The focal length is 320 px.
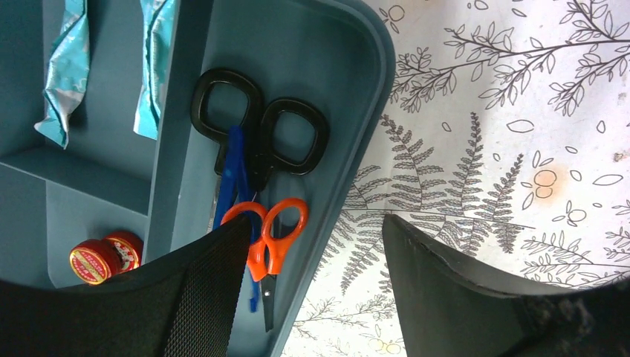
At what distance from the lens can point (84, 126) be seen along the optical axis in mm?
157

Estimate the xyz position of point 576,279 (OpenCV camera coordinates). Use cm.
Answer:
(12.5, 4.7, 15.4)

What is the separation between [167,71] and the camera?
0.394 ft

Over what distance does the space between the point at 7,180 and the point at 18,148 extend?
1.7cm

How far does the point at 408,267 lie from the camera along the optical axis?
0.358 ft

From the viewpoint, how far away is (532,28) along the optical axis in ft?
0.39

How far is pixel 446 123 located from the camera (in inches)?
5.35

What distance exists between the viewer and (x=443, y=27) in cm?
12.3

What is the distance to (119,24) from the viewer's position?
137mm

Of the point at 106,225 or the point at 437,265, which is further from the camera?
the point at 106,225

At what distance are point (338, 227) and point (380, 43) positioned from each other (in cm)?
8.9

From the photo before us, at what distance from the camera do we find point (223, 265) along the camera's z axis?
0.11 meters

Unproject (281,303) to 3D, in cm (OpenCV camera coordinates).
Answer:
(-2.0, 6.9, 18.1)

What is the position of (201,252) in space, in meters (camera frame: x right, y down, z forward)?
(-0.035, 0.021, 0.095)

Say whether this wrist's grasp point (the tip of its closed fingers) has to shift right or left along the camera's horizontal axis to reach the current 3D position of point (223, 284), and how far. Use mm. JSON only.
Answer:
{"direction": "left", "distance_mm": 31}

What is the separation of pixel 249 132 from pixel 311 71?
0.124 ft

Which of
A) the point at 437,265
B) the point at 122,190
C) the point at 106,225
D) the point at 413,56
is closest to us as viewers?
the point at 437,265

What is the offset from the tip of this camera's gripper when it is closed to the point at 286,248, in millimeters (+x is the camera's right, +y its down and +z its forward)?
(-15, 14, 7)

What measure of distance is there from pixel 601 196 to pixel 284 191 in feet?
0.46

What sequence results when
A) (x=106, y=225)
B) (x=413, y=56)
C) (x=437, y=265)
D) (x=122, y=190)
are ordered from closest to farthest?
1. (x=437, y=265)
2. (x=413, y=56)
3. (x=122, y=190)
4. (x=106, y=225)

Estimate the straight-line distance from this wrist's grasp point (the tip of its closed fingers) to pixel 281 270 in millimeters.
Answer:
32

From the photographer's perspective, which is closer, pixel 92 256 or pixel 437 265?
pixel 437 265

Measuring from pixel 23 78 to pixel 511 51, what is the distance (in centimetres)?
20.6

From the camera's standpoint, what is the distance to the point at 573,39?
119 millimetres

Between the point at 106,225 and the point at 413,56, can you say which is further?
the point at 106,225

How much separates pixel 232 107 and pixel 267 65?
0.080 ft

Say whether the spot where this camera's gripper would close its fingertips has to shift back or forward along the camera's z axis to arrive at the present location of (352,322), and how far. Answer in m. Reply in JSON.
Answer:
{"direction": "forward", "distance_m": 0.033}
